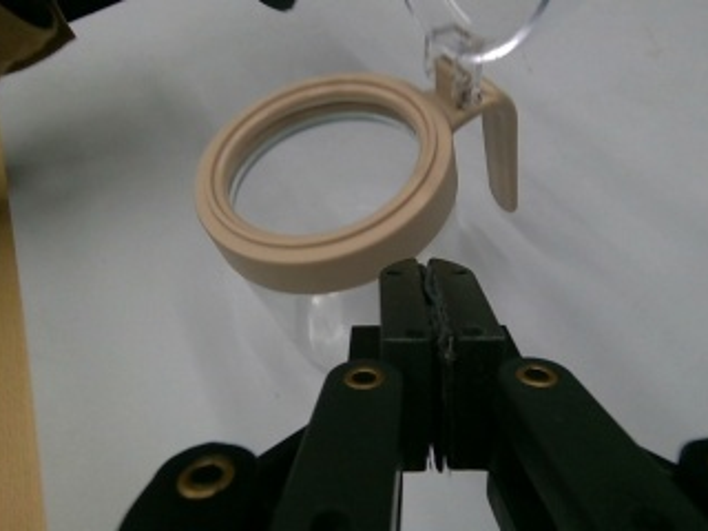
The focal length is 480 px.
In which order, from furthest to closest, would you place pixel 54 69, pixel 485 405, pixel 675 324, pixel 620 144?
pixel 54 69, pixel 620 144, pixel 675 324, pixel 485 405

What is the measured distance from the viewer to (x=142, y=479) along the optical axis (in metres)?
0.199

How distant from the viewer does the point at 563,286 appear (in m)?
0.205

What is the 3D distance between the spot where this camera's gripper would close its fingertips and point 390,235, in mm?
22

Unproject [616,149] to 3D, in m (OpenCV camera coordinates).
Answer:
(0.135, -0.060, 0.239)

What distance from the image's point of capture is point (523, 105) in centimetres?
27.1

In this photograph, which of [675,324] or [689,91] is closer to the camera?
[675,324]

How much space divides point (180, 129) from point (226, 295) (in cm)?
14.3

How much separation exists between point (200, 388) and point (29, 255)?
5.89 inches

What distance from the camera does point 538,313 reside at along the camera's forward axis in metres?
0.200

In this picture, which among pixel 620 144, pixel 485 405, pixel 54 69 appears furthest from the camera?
pixel 54 69

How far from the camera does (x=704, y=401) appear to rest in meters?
0.168

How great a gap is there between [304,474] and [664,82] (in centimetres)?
29.9

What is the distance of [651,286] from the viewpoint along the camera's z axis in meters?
0.196

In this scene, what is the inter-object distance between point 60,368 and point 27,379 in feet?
0.054

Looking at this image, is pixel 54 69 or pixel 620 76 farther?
pixel 54 69

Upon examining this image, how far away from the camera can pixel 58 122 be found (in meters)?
0.356

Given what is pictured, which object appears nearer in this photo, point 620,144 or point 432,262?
point 432,262

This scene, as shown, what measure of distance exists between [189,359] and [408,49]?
9.51 inches

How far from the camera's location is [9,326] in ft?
0.850

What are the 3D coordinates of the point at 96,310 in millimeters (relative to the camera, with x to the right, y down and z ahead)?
(-132, 23, 253)

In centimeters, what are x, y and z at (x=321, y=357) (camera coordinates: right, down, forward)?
(-1.3, 3.8, 20.1)

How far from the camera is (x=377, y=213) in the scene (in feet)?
0.420

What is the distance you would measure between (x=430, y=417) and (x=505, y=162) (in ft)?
0.426

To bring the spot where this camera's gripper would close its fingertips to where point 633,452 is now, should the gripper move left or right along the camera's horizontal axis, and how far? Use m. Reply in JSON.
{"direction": "right", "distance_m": 0.017}

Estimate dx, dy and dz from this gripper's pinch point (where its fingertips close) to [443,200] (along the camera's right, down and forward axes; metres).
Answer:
(0.010, -0.027, 0.023)

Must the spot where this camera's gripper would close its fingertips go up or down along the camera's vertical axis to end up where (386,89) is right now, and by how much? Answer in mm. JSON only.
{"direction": "up", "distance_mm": 66}
